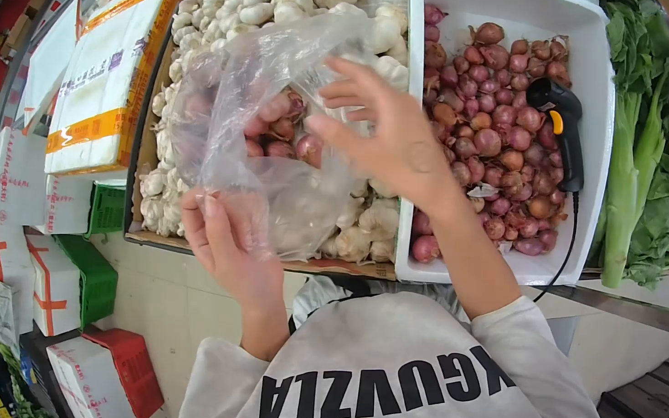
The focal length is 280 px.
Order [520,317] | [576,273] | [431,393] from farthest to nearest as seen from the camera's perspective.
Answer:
[576,273], [520,317], [431,393]

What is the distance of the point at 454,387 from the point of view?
18.1 cm

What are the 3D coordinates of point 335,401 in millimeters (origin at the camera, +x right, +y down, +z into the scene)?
(-2, 155, 188)

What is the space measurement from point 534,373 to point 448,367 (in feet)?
0.281

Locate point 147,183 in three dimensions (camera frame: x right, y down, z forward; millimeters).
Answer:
(-355, -49, 445)

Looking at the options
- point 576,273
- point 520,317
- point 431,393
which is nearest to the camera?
point 431,393

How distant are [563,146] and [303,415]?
443 millimetres

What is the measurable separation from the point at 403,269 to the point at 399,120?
9.09 inches

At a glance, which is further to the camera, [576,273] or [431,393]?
[576,273]

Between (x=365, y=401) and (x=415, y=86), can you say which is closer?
(x=365, y=401)

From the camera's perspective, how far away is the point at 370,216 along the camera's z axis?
389 mm

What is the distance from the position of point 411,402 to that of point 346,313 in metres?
0.170

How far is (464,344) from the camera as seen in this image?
0.734 ft

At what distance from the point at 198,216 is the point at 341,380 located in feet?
0.581

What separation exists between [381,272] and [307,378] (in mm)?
189

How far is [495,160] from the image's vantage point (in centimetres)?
36.5

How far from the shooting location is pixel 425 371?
20.3 cm

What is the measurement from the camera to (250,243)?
0.650 feet

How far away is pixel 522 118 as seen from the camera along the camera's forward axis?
312mm

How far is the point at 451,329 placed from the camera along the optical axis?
0.252 m

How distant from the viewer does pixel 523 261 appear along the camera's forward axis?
14.10 inches

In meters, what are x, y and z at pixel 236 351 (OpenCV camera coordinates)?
(-0.115, 0.163, 0.280)

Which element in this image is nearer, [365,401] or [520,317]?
[365,401]
